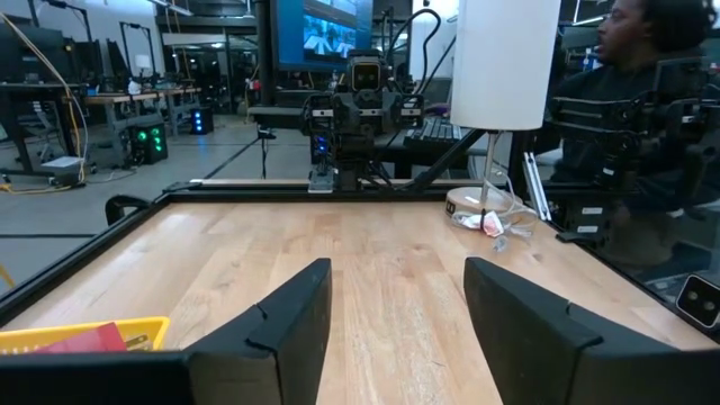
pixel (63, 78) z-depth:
3.58 meters
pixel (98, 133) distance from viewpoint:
4.07 meters
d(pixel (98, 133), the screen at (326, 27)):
4.04 meters
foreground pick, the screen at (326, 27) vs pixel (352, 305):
pixel (352, 305)
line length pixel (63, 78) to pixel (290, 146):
2.46 meters
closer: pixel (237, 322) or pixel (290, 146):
pixel (237, 322)
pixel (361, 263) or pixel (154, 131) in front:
pixel (361, 263)
